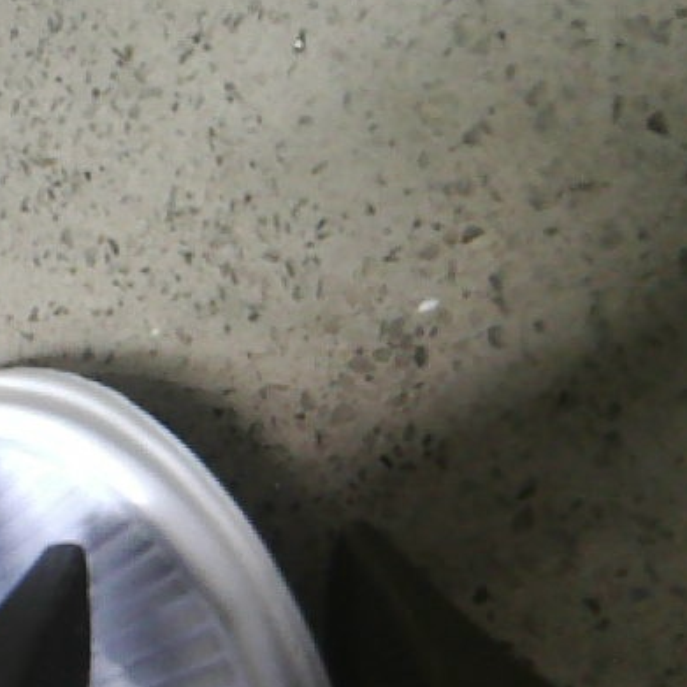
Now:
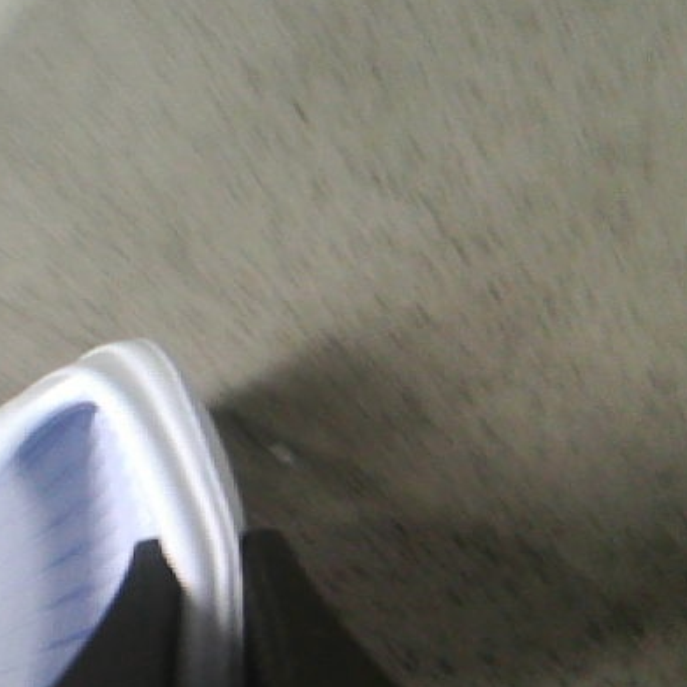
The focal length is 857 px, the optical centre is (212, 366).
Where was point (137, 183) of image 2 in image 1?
out of view
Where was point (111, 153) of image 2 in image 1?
out of view
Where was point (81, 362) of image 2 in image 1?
moved
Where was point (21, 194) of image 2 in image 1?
out of view
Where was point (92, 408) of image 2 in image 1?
moved
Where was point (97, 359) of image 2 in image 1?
moved
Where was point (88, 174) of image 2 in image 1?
out of view
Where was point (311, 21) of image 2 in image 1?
out of view
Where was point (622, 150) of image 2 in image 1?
out of view
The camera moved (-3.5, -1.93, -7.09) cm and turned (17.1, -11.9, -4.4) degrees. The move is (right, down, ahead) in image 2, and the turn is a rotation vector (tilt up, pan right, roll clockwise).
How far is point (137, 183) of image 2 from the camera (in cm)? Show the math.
In image 1: out of view, so can't triangulate
Depth ≈ 35.1 cm
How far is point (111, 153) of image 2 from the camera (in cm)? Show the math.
In image 1: out of view, so can't triangulate
Depth ≈ 37.1 cm
